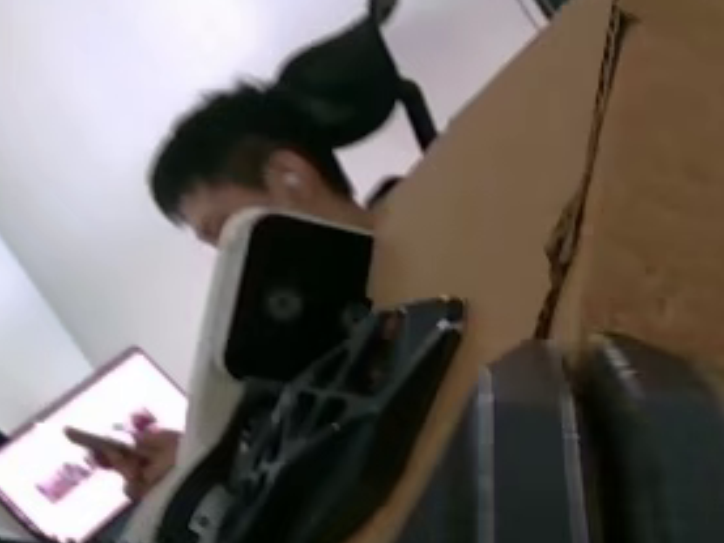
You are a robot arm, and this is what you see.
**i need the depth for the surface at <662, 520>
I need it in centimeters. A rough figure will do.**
7 centimetres

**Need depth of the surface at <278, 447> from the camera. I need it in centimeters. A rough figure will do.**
18 centimetres

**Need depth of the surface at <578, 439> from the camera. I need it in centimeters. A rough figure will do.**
7 centimetres

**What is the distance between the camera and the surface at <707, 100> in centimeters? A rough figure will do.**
11 centimetres

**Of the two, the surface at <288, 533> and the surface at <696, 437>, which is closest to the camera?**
The surface at <696, 437>

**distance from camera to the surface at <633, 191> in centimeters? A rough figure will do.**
11 centimetres

